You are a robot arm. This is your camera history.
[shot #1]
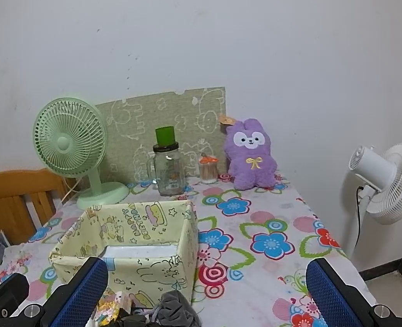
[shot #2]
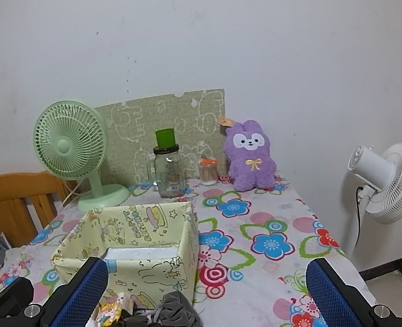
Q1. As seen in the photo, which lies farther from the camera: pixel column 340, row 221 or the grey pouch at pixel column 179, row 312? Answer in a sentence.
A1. Of pixel column 340, row 221 and the grey pouch at pixel column 179, row 312, the more distant from the viewpoint is pixel column 340, row 221.

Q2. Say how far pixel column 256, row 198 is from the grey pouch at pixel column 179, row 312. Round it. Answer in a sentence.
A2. In the real scene, pixel column 256, row 198 and the grey pouch at pixel column 179, row 312 are separated by 0.40 metres, point to point.

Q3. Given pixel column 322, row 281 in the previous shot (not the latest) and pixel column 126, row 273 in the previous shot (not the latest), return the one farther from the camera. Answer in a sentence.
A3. Comparing how far pixel column 322, row 281 in the previous shot (not the latest) and pixel column 126, row 273 in the previous shot (not the latest) are from the camera, the farther is pixel column 126, row 273 in the previous shot (not the latest).

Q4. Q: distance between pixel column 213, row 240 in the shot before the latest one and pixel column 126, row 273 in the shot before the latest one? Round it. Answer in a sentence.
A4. Pixel column 126, row 273 in the shot before the latest one lies at a distance from pixel column 213, row 240 in the shot before the latest one of about 0.21 metres.

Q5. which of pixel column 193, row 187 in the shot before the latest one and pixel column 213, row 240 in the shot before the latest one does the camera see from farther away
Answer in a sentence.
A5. Between pixel column 193, row 187 in the shot before the latest one and pixel column 213, row 240 in the shot before the latest one, the greater distance from the camera belongs to pixel column 193, row 187 in the shot before the latest one.

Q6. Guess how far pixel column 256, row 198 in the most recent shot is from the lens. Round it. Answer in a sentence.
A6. Along the camera's viewing axis, pixel column 256, row 198 in the most recent shot is 0.59 metres out.

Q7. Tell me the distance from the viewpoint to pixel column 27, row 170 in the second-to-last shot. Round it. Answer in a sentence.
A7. Pixel column 27, row 170 in the second-to-last shot appears at a camera distance of 0.75 metres.

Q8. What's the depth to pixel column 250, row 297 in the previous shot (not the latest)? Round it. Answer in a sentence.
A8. Relative to the camera, pixel column 250, row 297 in the previous shot (not the latest) sits at a depth of 0.29 metres.

